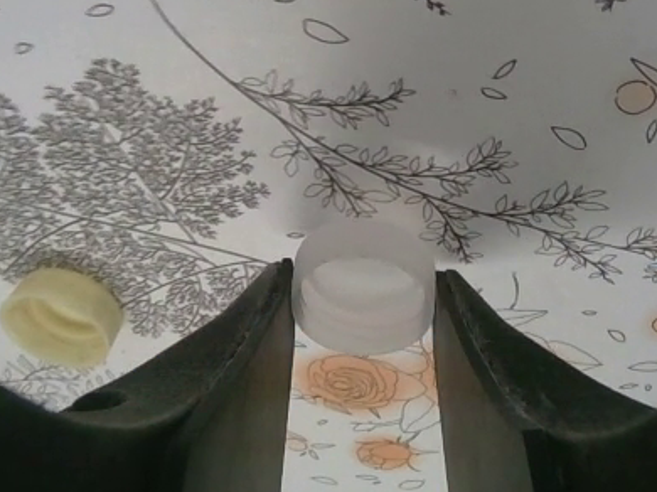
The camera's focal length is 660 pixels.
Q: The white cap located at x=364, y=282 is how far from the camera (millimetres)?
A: Its depth is about 137 mm.
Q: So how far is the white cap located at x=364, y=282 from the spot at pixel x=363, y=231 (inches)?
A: It's about 0.5 in.
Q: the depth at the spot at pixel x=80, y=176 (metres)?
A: Its depth is about 0.159 m.
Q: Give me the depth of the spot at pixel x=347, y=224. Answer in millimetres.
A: About 149 mm from the camera.
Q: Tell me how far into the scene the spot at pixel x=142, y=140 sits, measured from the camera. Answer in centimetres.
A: I'd estimate 14.8 cm.
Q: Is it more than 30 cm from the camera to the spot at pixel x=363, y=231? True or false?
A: false
